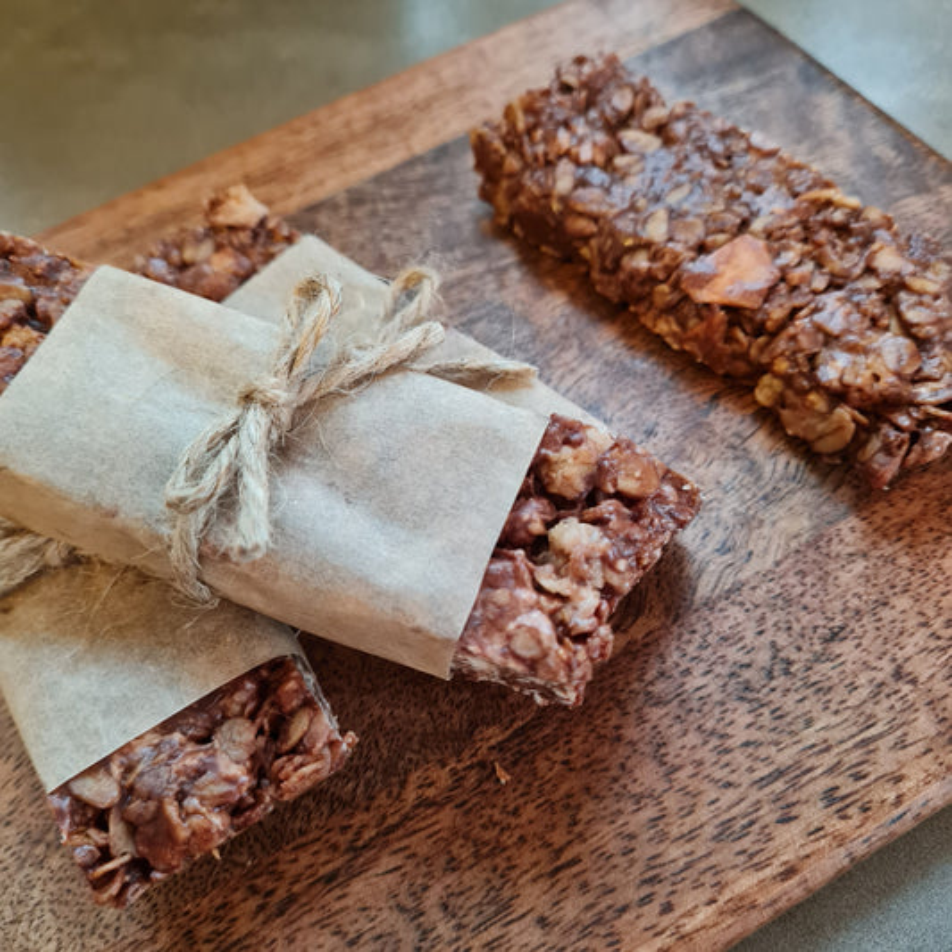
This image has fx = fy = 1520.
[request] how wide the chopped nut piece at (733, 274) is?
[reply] Approximately 10 mm.
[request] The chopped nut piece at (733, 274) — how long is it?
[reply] Approximately 14 mm.
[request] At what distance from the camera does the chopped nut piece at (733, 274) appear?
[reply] Approximately 230 mm.
